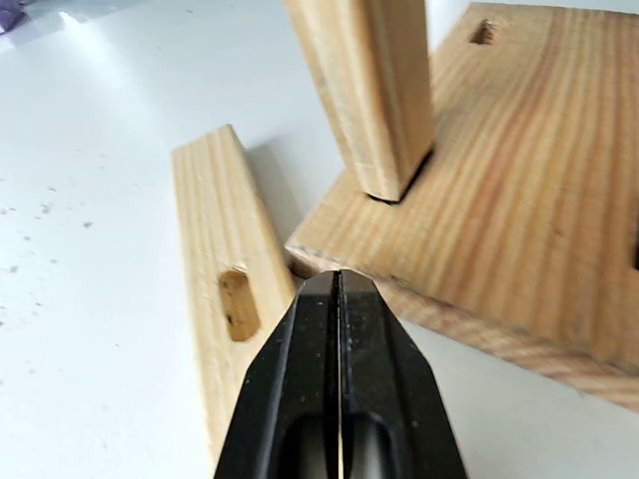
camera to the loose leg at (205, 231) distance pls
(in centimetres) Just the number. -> 13.4
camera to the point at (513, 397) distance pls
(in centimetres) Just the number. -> 9.6
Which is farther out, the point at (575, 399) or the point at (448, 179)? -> point at (448, 179)
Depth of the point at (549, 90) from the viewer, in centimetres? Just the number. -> 14.5
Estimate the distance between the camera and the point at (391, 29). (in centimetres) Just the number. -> 8.2
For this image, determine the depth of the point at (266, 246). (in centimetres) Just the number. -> 12.3
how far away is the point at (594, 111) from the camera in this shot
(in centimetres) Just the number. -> 13.3
